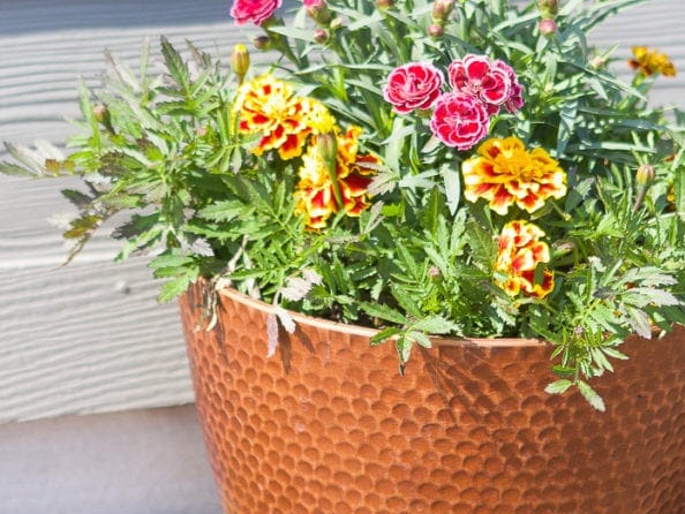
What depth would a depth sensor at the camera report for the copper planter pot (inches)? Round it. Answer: Estimated at 39 in.
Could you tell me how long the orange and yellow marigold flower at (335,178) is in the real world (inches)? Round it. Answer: I'd say 2 in.
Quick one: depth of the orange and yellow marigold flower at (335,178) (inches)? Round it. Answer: Around 39 in.
